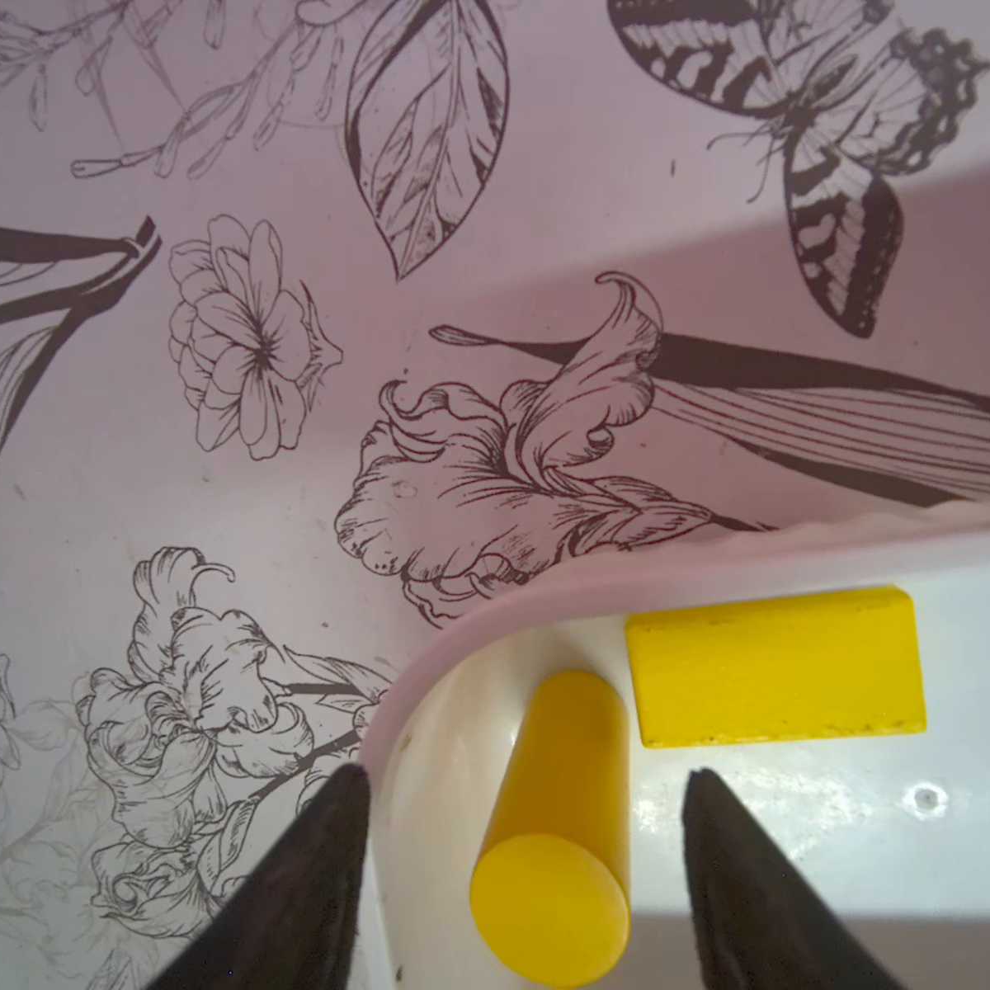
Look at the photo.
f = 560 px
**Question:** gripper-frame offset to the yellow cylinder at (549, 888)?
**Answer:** 0.003 m right / 0.018 m down / 0.003 m back

